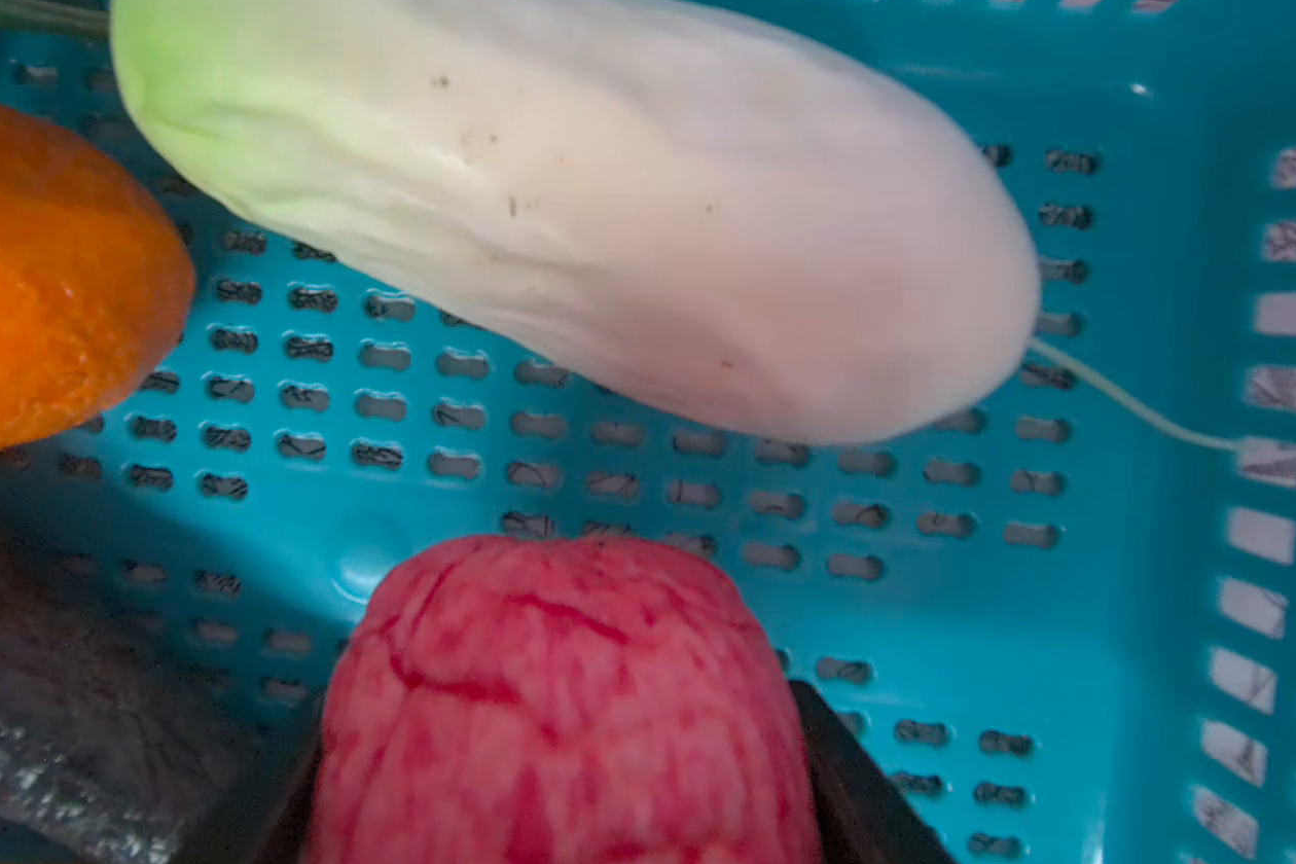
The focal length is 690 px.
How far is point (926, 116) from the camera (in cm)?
8.8
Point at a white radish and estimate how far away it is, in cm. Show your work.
Pixel: (570, 169)
Edge pixels: (111, 16), (1035, 324)
Span in pixels = sqrt((1035 - 111)^2 + (324 - 16)^2) = 974 px
True span ≈ 12.6 cm
Depth = focal length * true span / span in pixels = 690 * 12.6 / 974 = 8.9 cm
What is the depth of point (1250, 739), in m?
0.109
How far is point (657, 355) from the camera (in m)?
0.092
